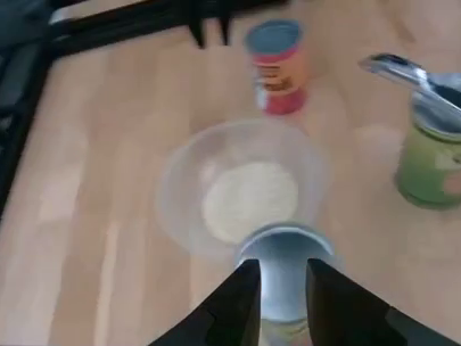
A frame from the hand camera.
| required lateral move for the bowl at (245, 153) | Left. |
| the can at (274, 35) from gripper fingertips | 350 millimeters. |
| the bowl at (245, 153) depth from viewpoint | 392 millimeters. |
